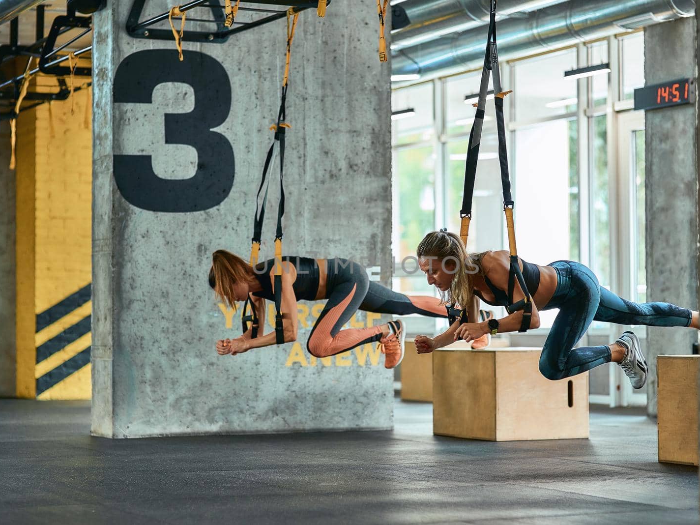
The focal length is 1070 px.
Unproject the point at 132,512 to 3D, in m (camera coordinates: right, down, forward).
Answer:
(-1.03, 1.19, 5.10)

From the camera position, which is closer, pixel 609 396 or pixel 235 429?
pixel 235 429

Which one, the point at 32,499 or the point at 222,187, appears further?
the point at 222,187

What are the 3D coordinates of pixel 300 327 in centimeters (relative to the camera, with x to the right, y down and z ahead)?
(-45, 59, 968)

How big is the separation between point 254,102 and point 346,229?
1.41m

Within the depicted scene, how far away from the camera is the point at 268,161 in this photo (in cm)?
650

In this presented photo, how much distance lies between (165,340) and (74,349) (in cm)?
582

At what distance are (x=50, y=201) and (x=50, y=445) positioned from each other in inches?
265

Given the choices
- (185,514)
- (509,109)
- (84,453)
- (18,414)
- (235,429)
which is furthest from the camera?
(509,109)

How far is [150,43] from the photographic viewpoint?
9.30m

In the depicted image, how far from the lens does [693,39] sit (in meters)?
11.3

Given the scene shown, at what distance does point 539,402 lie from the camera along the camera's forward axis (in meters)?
9.06

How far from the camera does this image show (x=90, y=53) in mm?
14194

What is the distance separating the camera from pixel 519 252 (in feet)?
48.8

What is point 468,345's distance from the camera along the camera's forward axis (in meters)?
11.8

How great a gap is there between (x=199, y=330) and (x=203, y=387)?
0.50 meters

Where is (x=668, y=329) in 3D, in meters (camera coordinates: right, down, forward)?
(3.43, 0.72, 11.45)

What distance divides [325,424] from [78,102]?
23.1ft

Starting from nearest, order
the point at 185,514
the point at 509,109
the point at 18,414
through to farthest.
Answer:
the point at 185,514
the point at 18,414
the point at 509,109

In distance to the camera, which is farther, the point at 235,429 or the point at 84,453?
the point at 235,429

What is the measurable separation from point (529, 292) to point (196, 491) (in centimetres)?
211

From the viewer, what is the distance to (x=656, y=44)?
11.6 metres

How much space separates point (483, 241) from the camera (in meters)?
15.4
